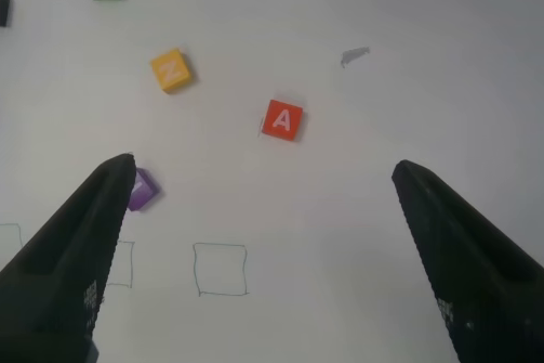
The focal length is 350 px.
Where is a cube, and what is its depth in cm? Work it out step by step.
Position in the image: (170, 67)
Endpoints: (163, 54), (179, 87)
Span in pixels = √((179 − 163)² + (87 − 54)²) = 37 px
Real span ≈ 3.3 cm
Depth = focal length × real span ÷ span in pixels = 350 × 3.3 ÷ 37 = 31.2 cm
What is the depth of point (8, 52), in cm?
35.0
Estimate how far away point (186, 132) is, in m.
0.335
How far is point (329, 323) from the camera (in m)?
0.324
